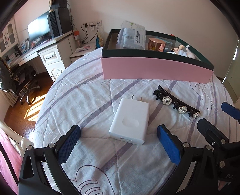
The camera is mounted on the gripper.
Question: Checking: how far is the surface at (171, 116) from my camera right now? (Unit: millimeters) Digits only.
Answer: 117

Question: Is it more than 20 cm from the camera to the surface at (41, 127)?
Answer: nope

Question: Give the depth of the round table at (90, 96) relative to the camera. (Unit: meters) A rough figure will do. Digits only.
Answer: 0.14

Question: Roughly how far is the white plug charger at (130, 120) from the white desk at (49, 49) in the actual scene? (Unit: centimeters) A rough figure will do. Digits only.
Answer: 103

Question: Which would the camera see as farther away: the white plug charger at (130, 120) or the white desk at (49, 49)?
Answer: white desk

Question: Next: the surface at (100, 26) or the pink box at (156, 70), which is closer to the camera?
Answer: pink box at (156, 70)

